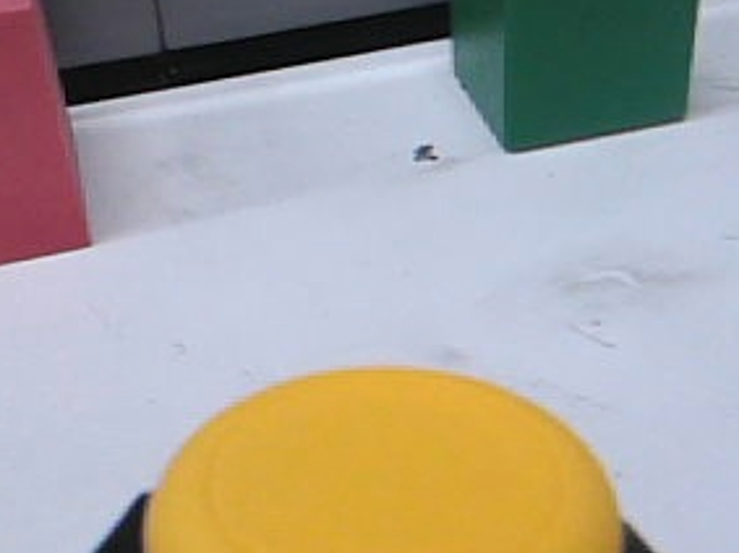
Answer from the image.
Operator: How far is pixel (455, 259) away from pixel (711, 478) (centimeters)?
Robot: 8 centimeters
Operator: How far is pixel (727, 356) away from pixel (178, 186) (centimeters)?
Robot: 14 centimeters
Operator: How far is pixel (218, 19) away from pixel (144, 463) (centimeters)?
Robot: 15 centimeters
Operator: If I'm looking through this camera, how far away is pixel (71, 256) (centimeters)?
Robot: 29 centimeters
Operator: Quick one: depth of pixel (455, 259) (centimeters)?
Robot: 28 centimeters
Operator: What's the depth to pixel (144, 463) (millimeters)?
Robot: 237 millimeters
